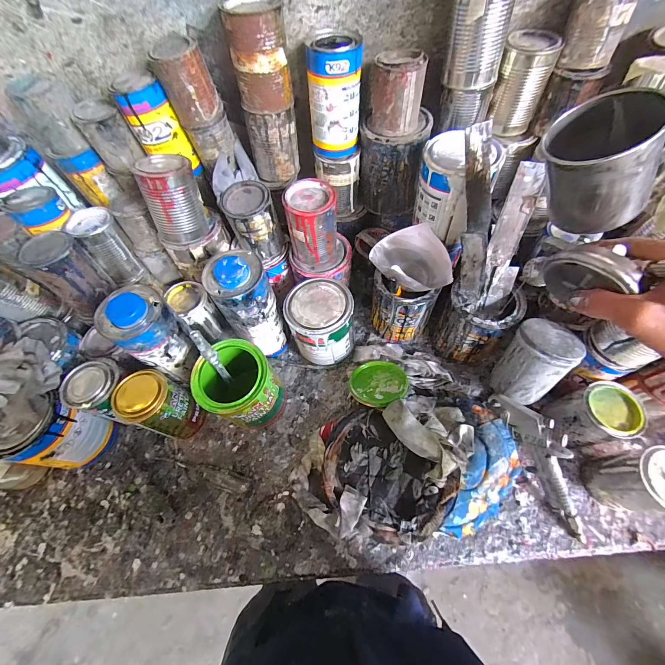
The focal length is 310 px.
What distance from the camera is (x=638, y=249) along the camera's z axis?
0.251 metres

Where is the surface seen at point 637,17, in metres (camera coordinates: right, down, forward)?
(0.419, -0.432, 0.424)

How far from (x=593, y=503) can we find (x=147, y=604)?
1.500 metres

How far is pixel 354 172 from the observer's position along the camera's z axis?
19.81 inches

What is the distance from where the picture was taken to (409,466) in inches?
17.06

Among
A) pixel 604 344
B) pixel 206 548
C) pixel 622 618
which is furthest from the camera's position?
pixel 622 618

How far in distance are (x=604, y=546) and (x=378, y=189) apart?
611mm

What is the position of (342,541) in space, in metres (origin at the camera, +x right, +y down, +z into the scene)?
(0.014, 0.295, 0.437)

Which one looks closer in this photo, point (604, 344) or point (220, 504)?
point (604, 344)

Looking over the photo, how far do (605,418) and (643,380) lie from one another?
8.4 cm

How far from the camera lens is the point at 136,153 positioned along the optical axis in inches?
18.93

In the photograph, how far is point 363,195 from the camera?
55.9 centimetres

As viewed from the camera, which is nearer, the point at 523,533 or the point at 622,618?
the point at 523,533

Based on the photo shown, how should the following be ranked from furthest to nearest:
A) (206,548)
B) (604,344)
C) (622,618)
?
(622,618) → (206,548) → (604,344)

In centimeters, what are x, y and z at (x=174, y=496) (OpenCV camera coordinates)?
(-24.2, 25.0, 47.3)

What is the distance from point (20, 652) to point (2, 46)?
175.8cm

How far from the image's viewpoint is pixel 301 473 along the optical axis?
1.549 feet

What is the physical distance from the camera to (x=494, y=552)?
0.424 metres

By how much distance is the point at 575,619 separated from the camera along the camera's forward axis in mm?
1102

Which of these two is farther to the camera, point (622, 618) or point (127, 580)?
point (622, 618)

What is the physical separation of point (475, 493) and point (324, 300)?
0.342m

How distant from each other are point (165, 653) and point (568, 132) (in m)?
1.723

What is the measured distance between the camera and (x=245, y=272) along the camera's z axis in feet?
1.360
